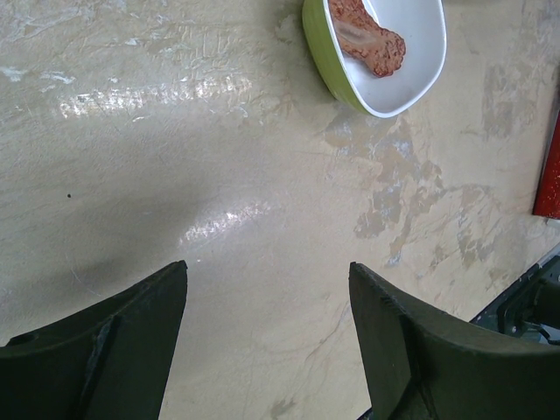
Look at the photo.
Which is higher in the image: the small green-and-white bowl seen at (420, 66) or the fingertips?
The small green-and-white bowl seen at (420, 66)

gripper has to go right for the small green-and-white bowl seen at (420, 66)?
Yes

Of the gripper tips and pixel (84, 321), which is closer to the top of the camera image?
The gripper tips

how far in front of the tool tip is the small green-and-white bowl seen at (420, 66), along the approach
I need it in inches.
6.3 inches

